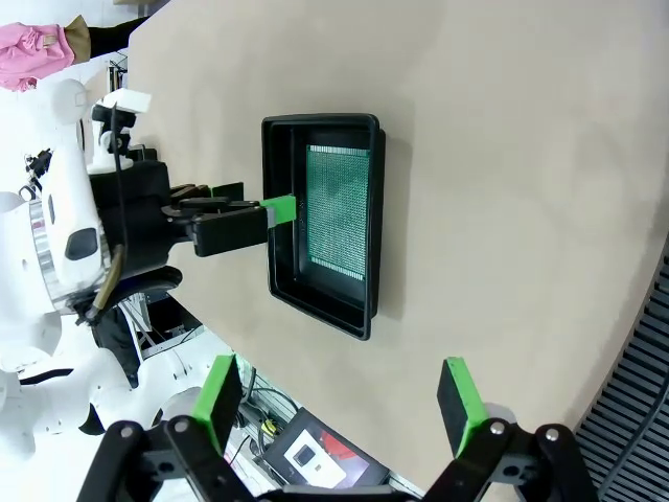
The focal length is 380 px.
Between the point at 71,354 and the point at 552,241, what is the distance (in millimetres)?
3398

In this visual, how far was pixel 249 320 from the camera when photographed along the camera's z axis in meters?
0.535

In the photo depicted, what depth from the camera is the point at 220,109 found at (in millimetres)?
445

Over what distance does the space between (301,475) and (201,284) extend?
426mm

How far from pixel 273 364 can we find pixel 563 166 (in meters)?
0.450

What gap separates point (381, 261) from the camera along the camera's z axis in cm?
32.6

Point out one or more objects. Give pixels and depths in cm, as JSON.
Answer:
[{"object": "long black ribbed rack", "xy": [639, 388], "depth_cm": 17.1}, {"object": "green BCB", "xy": [336, 209], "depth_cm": 34.6}]

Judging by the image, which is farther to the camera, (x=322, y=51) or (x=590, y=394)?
(x=322, y=51)

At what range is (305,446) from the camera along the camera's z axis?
70.4cm

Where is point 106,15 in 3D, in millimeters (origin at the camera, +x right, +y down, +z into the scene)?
(-2008, -2161, 2315)

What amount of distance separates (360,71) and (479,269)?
186mm

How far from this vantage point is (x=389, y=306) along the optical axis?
33.3 centimetres

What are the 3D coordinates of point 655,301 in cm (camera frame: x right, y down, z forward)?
(18.4, 2.3, 15.6)

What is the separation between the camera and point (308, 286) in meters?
0.402

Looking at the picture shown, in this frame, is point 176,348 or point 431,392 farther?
point 176,348

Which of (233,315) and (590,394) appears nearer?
(590,394)

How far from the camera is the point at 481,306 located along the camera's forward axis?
0.267 meters

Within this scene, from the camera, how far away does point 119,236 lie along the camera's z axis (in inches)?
9.51
